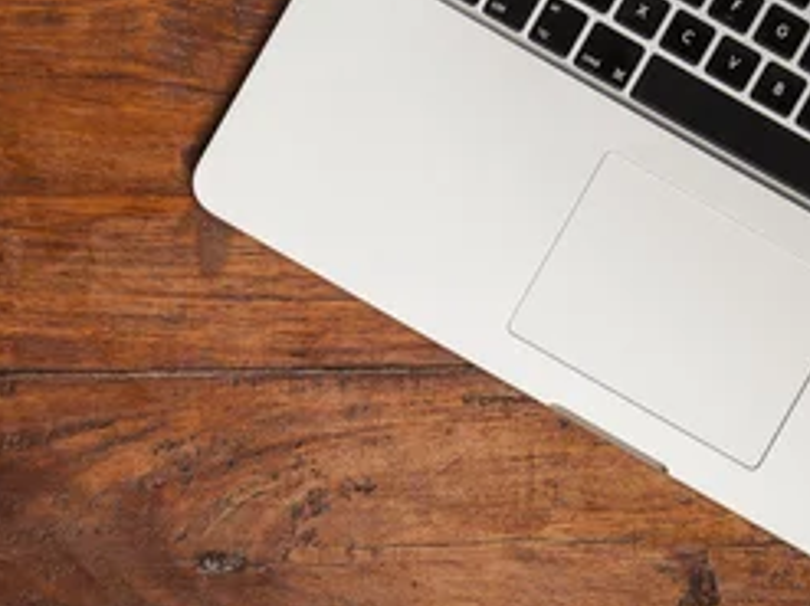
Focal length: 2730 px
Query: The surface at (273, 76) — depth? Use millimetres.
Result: 992mm
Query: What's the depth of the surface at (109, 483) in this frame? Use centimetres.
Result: 102.3cm
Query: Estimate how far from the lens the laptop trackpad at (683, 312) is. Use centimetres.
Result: 98.9cm
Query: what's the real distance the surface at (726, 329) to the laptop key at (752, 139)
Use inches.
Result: 2.7in
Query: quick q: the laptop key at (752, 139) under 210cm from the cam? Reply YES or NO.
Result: YES
